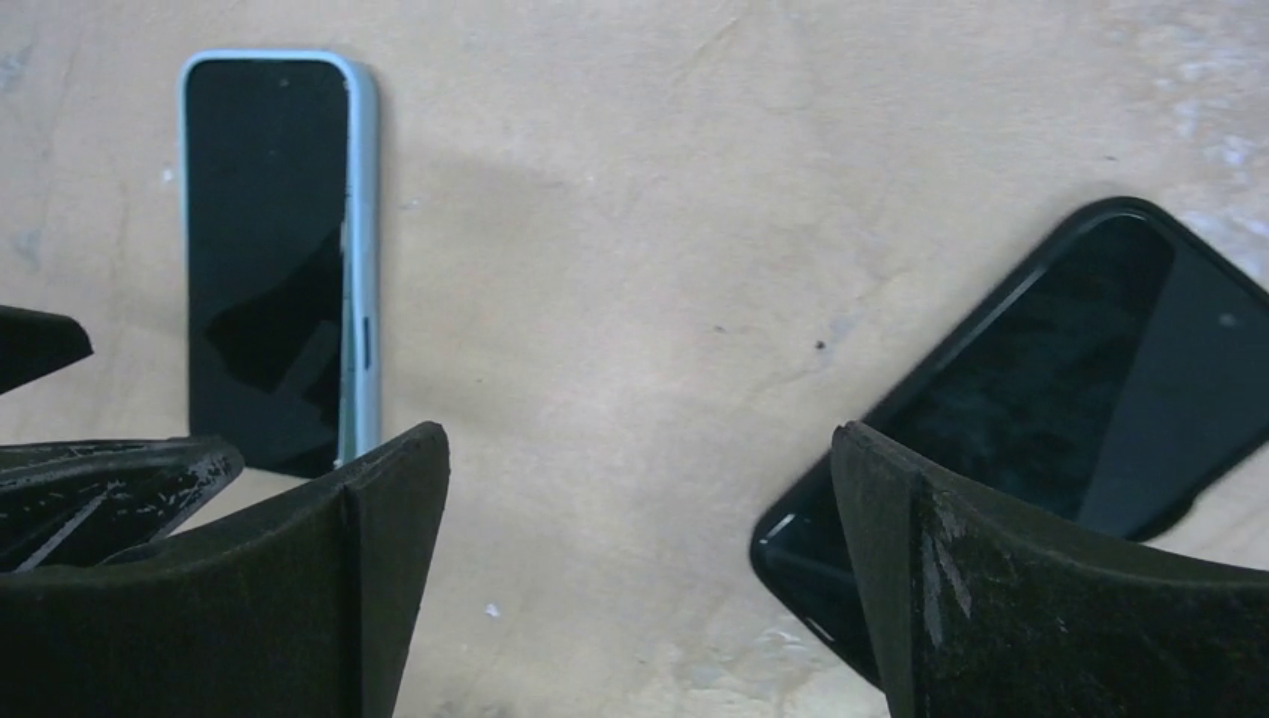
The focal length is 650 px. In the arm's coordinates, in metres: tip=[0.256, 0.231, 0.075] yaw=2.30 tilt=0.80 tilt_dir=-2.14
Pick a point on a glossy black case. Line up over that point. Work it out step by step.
Glossy black case: at (1048, 406)
Going straight down, the gripper lands at: (697, 389)
Gap right in the image ~ 0.100 m
Gap up in the image ~ 0.001 m
Image right, in the arm's axes = (cos(yaw), sin(yaw)) = (cos(2.30), sin(2.30)) = (-0.666, 0.746)
Image up, in the arm's axes = (-sin(yaw), cos(yaw)) = (-0.746, -0.666)
Move = gap right * image right + gap up * image up = 0.100 * (-0.666, 0.746) + 0.001 * (-0.746, -0.666) = (-0.067, 0.074) m
New position = tip + move = (0.256, 0.231) + (-0.067, 0.074) = (0.189, 0.305) m
Length of the move = sqrt((-0.067)**2 + 0.074**2) = 0.100 m
Lined up to begin with (within 0.02 m)? 0.100 >= 0.02, so no
